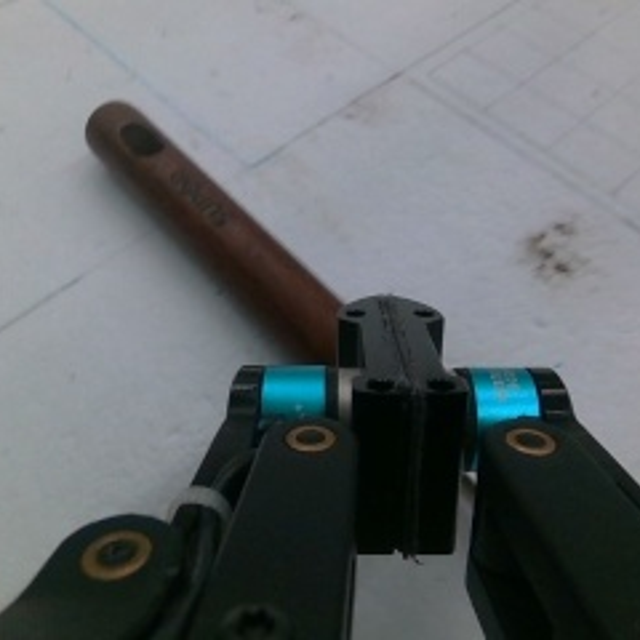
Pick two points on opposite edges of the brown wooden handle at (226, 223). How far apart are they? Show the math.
Actual size ≈ 1.5 cm
Edge pixels: (200, 252), (242, 208)
Size in pixels = √((242 - 200)² + (252 - 208)²) = 61 px
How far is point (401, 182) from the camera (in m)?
0.17
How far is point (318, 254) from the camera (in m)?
0.15
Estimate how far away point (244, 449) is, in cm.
7.4
